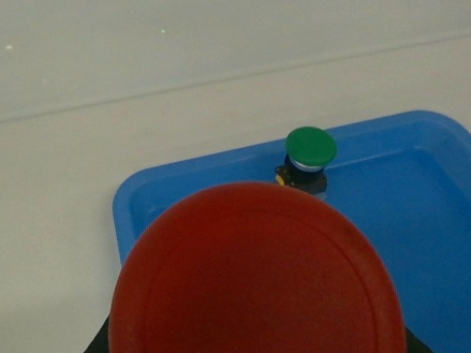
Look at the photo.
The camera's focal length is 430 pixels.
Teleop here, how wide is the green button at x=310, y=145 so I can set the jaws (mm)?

Roughly 38 mm.

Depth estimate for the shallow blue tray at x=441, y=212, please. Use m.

Roughly 0.374 m.

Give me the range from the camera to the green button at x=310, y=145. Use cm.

Roughly 32.2 cm.

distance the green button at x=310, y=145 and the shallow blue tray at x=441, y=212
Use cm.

Roughly 14.9 cm.

